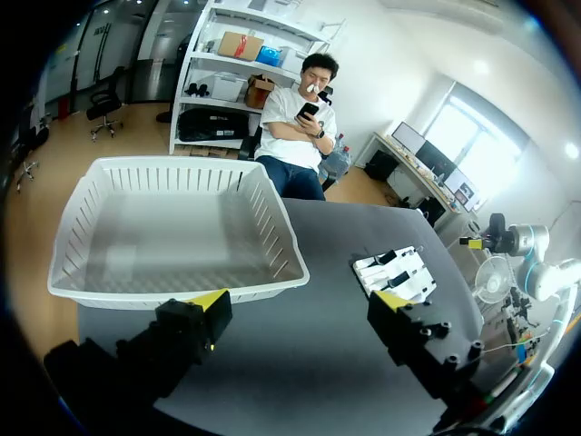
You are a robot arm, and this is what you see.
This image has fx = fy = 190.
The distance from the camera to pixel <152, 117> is 68.3 in.
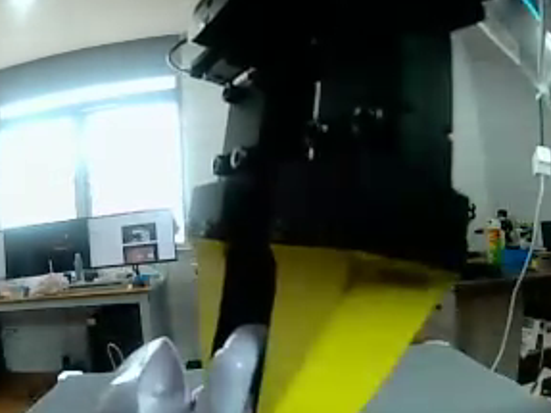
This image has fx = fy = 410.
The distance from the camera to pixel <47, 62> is 109.3 in.
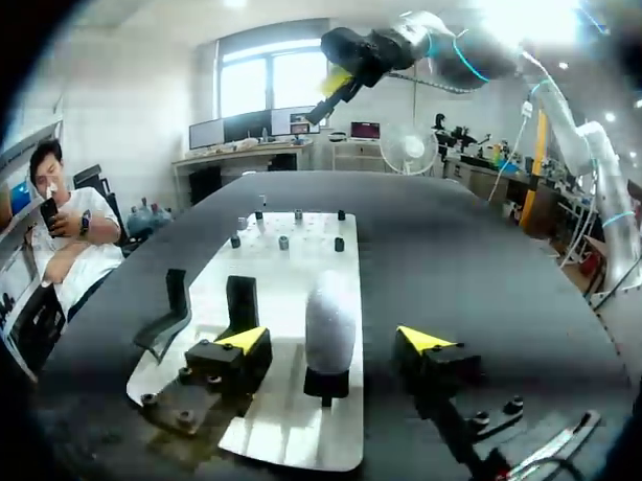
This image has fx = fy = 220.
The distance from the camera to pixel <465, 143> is 55.6 in.
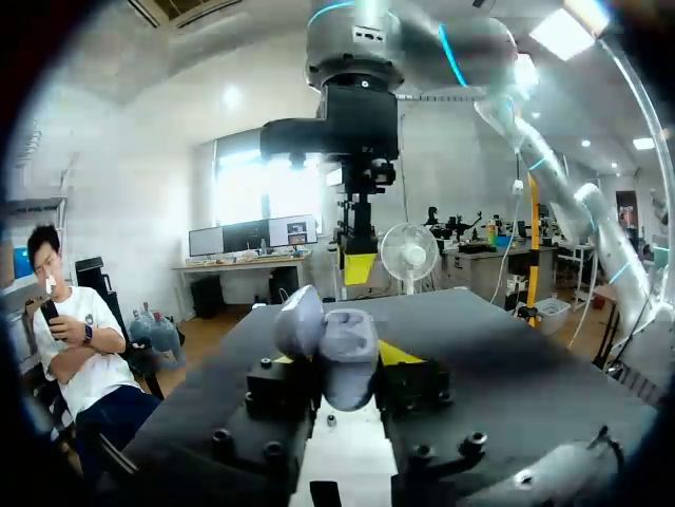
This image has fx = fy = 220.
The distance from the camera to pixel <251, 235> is 97.5 in.
